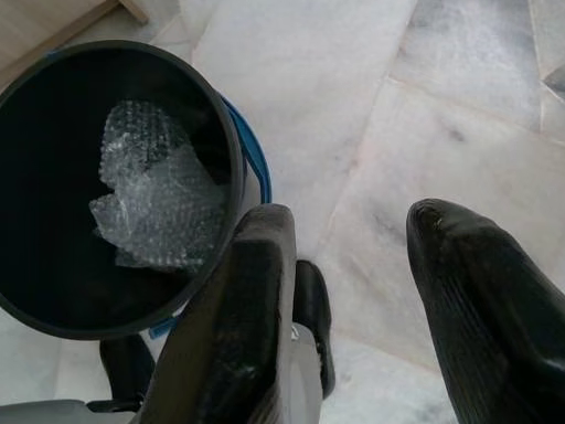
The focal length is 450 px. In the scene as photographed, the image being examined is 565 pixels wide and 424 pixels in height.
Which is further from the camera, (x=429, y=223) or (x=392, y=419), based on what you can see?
(x=392, y=419)

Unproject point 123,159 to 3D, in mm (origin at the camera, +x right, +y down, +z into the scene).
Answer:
(-186, -61, 530)

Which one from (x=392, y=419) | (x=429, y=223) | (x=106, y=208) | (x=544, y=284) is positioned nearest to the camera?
(x=544, y=284)

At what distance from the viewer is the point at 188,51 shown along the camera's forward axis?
2.444ft

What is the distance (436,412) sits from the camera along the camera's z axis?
612 mm

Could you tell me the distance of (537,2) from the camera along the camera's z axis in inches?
25.69

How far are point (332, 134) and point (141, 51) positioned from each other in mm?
325

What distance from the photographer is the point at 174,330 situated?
0.214ft

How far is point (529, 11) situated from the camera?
653mm

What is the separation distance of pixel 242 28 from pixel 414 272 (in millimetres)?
715

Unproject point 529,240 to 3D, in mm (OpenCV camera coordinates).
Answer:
(348, 40, 618)

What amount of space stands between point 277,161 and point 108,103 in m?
0.258

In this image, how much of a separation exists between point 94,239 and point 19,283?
14.0 centimetres

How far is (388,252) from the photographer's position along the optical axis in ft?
2.122

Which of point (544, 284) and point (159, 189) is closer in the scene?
point (544, 284)

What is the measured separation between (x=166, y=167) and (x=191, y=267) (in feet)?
0.411

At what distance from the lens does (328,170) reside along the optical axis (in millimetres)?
677

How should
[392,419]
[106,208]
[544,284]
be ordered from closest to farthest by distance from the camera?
1. [544,284]
2. [106,208]
3. [392,419]

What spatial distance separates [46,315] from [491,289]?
47.4 centimetres

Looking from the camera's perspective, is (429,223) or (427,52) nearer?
(429,223)

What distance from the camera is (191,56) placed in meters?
0.742

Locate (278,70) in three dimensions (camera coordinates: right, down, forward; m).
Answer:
(-0.006, -0.227, 0.711)

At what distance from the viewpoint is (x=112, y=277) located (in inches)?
22.81
